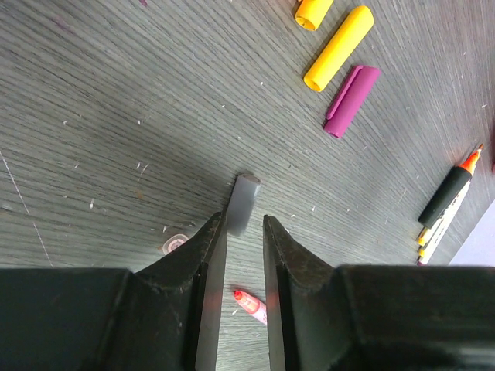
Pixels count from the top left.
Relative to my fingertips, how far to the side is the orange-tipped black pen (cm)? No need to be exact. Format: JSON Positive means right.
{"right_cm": 23}

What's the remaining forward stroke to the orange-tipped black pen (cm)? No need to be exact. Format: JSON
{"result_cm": 14}

